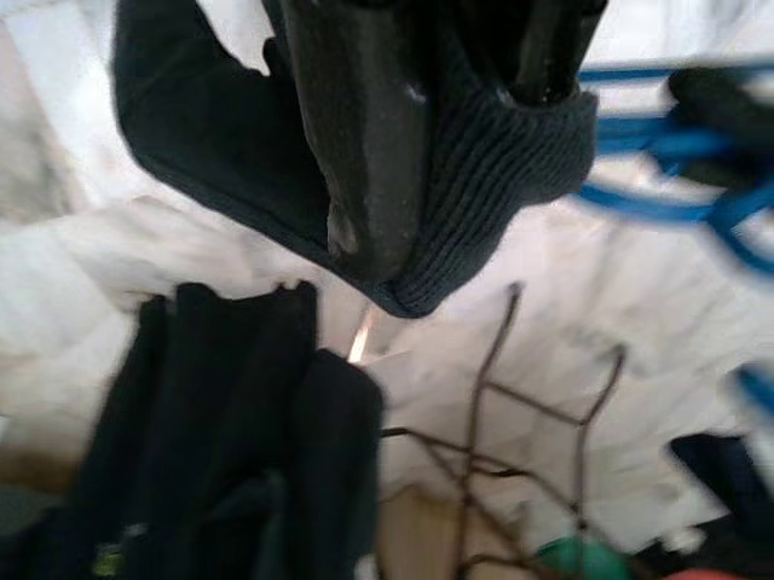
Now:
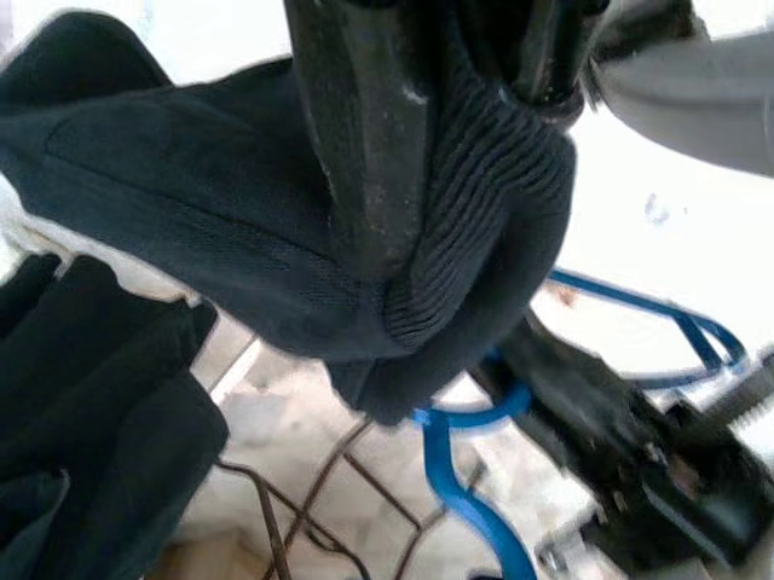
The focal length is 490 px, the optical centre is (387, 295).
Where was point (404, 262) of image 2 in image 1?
on the gripper
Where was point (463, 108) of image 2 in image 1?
on the gripper
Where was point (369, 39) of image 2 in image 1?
on the gripper
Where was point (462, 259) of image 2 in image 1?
on the gripper
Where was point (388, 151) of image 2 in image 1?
on the gripper
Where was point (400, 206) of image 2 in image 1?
on the gripper
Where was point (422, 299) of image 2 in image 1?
on the gripper
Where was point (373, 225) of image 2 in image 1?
on the gripper
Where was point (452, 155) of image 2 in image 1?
on the gripper
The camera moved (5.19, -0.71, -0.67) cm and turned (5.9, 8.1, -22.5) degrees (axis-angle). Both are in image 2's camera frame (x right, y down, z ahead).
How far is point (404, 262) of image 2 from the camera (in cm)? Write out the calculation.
Same point in image 1: it moves with the camera, so can't triangulate
Depth by eye ≈ 7.7 cm
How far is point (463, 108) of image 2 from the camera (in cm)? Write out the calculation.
Same point in image 1: it moves with the camera, so can't triangulate
Depth by eye ≈ 5.8 cm
